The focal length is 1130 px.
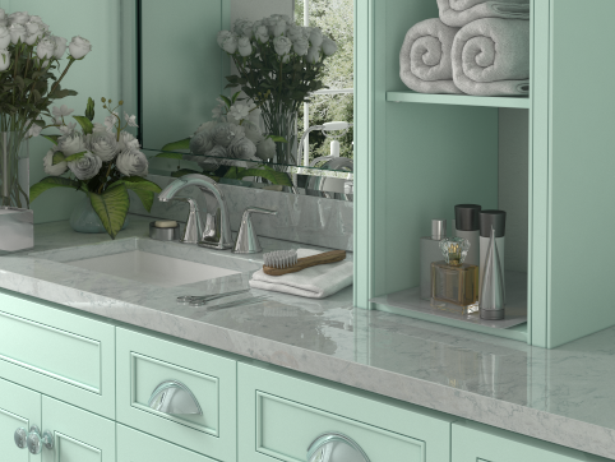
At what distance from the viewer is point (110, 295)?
2.58 m

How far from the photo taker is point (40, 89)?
319 centimetres

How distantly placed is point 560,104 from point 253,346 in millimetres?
743

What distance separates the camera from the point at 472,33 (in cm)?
216

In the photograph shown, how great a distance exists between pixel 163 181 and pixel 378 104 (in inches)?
53.9

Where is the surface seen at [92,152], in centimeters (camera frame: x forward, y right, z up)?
(330, -61, 23)

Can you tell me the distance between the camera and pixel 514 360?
6.59 ft

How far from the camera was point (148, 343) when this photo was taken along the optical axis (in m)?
2.48

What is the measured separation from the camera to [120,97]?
145 inches

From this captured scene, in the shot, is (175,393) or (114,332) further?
(114,332)

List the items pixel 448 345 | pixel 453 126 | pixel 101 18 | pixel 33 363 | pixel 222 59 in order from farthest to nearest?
1. pixel 101 18
2. pixel 222 59
3. pixel 33 363
4. pixel 453 126
5. pixel 448 345

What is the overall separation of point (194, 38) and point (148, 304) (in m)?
1.17

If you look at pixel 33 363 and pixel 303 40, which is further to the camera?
pixel 303 40

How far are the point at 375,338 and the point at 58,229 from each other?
1546mm

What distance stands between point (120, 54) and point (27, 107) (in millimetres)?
558

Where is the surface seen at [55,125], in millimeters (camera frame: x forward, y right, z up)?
(3394, -733, 312)

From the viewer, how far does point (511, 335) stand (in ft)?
7.04

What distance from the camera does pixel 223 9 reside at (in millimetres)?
3290

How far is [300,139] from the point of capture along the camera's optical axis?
3121 millimetres

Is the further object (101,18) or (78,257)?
(101,18)

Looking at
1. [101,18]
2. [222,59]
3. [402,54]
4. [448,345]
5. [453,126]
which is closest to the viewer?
[448,345]

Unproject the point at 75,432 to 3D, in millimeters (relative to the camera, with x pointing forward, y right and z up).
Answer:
(2720, -518, -447)

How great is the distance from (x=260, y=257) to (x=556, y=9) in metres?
1.23
